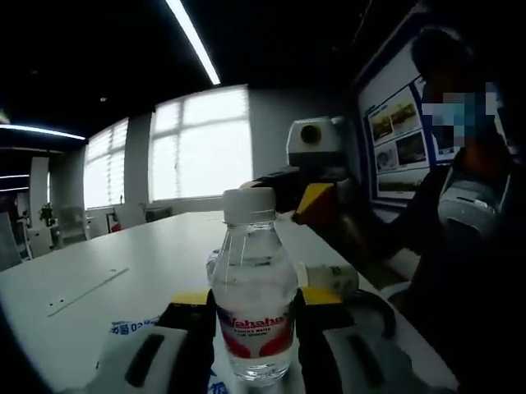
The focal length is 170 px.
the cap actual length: 1 in.
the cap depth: 3 in.
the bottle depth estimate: 3 in.
